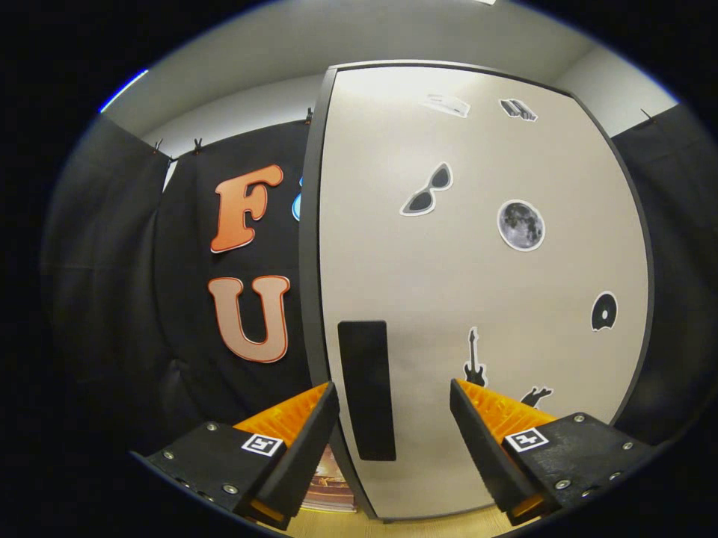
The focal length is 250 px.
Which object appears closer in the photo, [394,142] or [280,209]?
[394,142]

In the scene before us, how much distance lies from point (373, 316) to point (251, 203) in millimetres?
742

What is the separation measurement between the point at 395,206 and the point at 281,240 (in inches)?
23.69

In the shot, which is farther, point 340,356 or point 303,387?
point 303,387

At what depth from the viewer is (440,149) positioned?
18.1cm

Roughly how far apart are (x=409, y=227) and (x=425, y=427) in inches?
7.79

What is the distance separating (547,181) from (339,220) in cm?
20.1

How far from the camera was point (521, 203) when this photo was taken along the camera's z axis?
16.5 centimetres

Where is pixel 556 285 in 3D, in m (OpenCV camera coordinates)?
(0.166, 0.015, 0.153)

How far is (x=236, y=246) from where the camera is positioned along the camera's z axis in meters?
0.726

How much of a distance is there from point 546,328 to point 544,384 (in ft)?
0.213

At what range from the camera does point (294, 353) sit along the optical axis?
2.236 ft

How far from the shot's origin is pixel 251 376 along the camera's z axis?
2.328 ft

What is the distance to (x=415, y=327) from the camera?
17.2 centimetres

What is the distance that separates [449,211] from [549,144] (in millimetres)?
164

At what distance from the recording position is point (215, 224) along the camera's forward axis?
2.439 feet

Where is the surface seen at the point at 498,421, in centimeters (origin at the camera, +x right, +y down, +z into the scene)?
(6.1, 8.0, 7.5)

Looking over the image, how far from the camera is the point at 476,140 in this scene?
17.6 cm

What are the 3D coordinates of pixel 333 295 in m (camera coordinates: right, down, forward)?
(-0.020, 0.023, 0.184)

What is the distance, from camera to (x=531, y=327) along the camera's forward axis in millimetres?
155

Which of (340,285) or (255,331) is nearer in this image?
(340,285)
